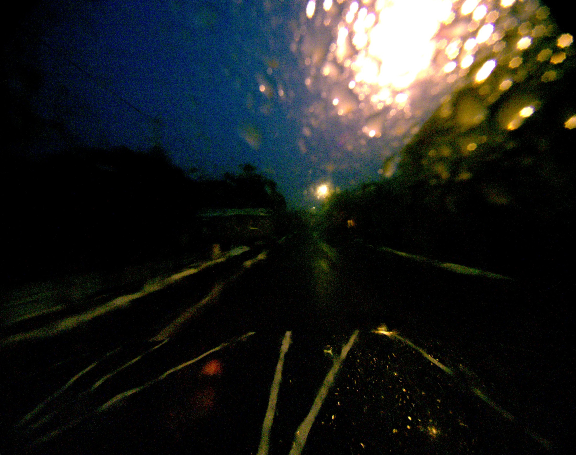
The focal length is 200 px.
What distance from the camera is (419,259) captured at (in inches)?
351

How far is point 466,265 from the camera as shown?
7.37 meters

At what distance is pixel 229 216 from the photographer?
20.2 meters

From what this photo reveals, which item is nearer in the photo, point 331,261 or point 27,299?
point 27,299

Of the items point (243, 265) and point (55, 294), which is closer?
point (55, 294)

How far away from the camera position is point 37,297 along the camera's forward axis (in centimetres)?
421

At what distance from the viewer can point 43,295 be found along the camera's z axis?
4.28 metres

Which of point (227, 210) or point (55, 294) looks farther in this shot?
point (227, 210)

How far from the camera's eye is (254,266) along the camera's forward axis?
878 centimetres

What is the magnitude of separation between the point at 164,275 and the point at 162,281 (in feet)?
1.65

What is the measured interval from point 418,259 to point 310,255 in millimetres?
5129

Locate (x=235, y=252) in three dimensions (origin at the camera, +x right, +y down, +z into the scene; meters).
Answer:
(-3.83, 1.60, 14.56)

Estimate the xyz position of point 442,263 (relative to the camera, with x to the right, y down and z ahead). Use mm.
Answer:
(5923, 1305, 7819)

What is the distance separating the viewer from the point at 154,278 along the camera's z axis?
564 cm

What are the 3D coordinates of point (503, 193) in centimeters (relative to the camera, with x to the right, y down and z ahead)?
(853, -144, 804)

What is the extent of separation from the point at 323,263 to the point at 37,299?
8060 mm

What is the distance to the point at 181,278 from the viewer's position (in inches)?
245

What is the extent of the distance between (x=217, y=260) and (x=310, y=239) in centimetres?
1545

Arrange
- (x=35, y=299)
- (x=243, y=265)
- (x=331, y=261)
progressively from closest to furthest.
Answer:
(x=35, y=299) → (x=243, y=265) → (x=331, y=261)

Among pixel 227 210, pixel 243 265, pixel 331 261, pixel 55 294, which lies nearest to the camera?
pixel 55 294

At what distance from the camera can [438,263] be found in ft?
26.0

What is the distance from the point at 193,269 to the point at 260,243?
1266cm

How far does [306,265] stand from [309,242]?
11494 millimetres
